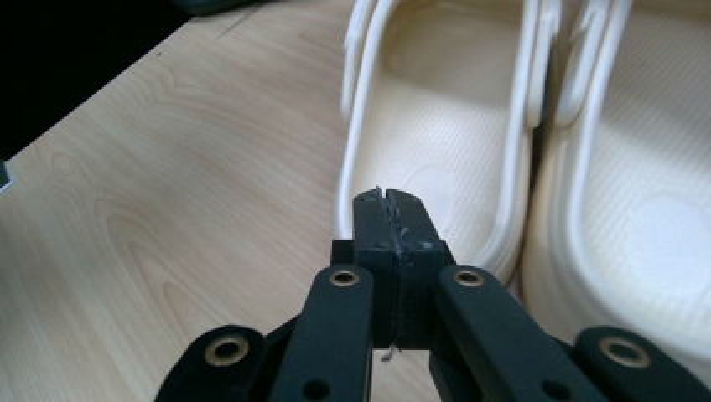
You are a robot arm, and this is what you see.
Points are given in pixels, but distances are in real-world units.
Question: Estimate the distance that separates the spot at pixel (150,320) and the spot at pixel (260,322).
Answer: Approx. 0.07 metres.

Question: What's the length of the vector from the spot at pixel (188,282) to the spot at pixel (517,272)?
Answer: Approx. 0.19 metres.

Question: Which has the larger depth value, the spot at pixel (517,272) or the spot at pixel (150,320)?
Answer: The spot at pixel (150,320).

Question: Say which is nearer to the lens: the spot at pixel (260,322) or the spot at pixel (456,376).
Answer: The spot at pixel (456,376).

